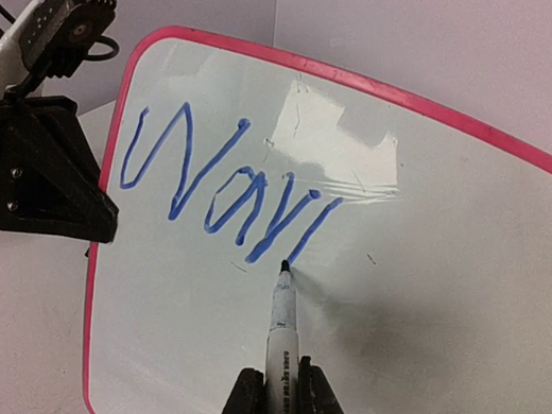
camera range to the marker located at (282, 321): 11.3 cm.
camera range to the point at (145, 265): 17.1 cm.
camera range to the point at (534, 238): 10.6 cm.
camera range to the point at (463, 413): 12.4 cm.
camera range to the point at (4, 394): 24.0 cm.
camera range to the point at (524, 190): 10.5 cm.
